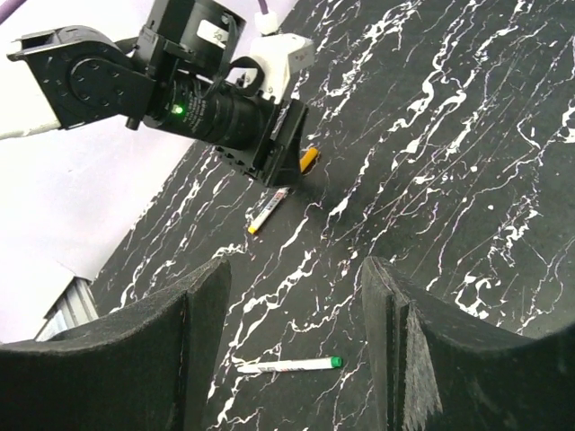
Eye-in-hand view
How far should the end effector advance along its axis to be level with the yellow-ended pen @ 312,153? about 13 in
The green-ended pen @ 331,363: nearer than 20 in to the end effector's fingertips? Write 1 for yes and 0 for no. 1
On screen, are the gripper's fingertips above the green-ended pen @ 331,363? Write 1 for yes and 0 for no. 1
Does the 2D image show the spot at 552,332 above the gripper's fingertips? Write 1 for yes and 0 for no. 0
